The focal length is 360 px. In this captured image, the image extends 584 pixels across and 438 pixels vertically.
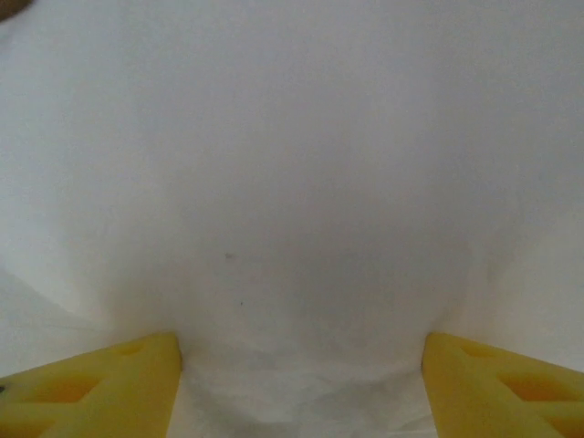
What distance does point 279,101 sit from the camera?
2.89 inches

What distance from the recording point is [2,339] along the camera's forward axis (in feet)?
0.282

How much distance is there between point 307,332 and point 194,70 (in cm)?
6.5

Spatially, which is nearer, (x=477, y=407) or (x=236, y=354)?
(x=477, y=407)

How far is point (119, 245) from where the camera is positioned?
0.274 feet

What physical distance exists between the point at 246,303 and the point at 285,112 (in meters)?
0.046

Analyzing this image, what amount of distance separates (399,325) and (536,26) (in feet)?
0.233

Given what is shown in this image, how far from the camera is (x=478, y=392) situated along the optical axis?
66 millimetres

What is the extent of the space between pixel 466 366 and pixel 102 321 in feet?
0.275

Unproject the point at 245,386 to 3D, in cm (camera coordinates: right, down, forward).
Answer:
(-1.3, 4.3, 9.2)

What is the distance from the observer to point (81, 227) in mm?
82

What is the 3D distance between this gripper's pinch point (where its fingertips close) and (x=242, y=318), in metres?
0.019

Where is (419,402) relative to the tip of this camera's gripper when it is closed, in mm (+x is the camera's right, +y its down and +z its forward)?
(31, 13, 1)

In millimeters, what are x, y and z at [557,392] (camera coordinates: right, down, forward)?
(48, 32, 66)

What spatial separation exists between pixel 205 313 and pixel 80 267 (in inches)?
1.23

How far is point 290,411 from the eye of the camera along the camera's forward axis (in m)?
0.093

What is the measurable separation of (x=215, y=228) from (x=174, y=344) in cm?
3.2

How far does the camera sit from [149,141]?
78mm

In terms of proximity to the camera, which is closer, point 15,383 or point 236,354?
point 15,383

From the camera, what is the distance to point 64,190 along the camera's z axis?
8.0 centimetres

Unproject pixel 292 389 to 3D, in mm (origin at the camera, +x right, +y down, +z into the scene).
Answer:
(-1, 44, 92)

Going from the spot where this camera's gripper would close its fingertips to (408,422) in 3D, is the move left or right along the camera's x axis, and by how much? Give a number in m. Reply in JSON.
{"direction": "right", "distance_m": 0.028}

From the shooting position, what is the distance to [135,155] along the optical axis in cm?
7.9
